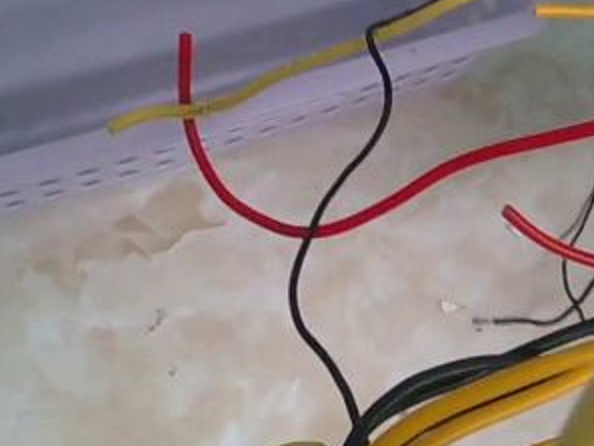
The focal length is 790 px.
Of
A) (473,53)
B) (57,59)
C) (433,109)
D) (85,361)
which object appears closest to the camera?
(473,53)

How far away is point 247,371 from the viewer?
327mm

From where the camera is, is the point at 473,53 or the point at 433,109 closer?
the point at 473,53

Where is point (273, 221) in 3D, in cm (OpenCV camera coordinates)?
(-1.0, -0.1, 34.4)

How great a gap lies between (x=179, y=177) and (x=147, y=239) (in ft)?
0.100

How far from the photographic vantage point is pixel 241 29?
0.365 metres

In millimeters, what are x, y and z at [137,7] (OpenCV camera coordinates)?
(-73, -98, 359)

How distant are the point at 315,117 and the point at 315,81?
0.067 metres

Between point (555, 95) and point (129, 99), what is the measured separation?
20.6cm

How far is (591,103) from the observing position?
0.388 metres

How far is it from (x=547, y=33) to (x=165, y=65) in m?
0.193

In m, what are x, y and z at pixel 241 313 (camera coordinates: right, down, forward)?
(-0.023, 0.038, 0.333)

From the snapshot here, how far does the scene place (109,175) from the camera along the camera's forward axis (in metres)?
0.309

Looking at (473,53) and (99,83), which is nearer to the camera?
(473,53)

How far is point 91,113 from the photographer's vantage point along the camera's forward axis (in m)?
0.343

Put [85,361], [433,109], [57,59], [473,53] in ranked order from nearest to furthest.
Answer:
[473,53]
[85,361]
[57,59]
[433,109]

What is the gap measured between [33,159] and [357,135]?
15.7cm

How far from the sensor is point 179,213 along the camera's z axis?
0.340m

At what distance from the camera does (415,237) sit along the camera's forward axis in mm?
354

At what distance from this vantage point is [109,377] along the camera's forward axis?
31.8 centimetres

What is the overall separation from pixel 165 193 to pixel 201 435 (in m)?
0.102

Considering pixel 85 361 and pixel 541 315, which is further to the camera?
pixel 541 315

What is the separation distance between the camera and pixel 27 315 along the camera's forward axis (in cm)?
31.9
